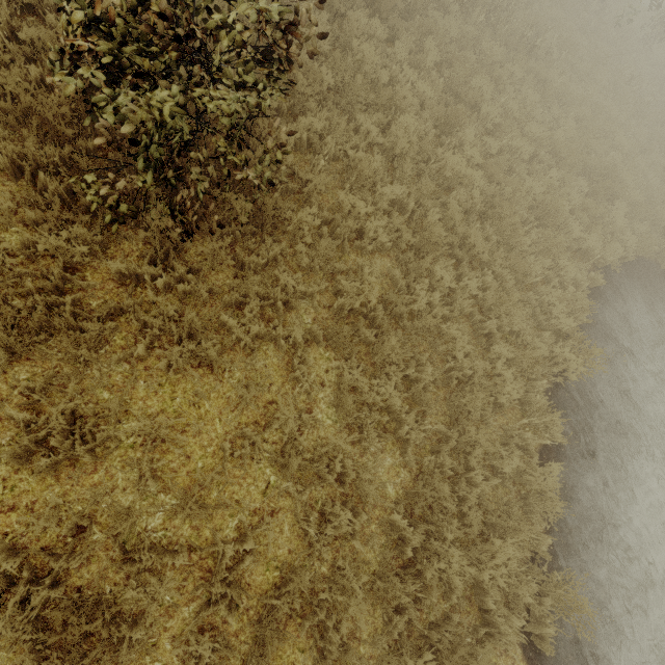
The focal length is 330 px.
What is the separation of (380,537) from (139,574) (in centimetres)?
260

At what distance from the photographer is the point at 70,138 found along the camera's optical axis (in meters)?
4.22

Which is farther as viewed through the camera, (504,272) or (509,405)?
(504,272)

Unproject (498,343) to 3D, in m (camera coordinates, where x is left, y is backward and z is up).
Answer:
(-2.88, -5.77, -0.19)

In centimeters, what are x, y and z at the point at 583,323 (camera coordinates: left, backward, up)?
(-569, -754, 20)

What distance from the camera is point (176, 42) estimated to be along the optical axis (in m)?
2.82

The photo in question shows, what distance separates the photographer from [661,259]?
10.3 m

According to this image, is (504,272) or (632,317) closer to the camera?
(504,272)

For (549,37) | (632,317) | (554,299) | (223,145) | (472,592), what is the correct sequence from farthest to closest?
(549,37) → (632,317) → (554,299) → (472,592) → (223,145)

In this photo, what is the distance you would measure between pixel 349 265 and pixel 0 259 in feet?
13.4

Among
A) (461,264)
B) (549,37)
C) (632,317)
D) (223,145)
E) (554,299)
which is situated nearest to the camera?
(223,145)

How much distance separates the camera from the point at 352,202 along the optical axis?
16.8ft

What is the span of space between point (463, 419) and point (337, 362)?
2.08 metres

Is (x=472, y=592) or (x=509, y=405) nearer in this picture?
(x=472, y=592)

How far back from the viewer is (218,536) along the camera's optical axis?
3.21 meters

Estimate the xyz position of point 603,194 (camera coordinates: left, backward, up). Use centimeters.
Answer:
(-756, -929, 385)

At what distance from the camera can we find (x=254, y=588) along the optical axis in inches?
134

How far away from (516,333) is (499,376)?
111cm

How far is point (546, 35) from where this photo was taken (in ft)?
39.7

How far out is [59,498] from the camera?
2.98 metres

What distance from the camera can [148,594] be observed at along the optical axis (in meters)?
3.05

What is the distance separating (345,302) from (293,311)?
75 cm

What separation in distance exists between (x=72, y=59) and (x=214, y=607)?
5.17m
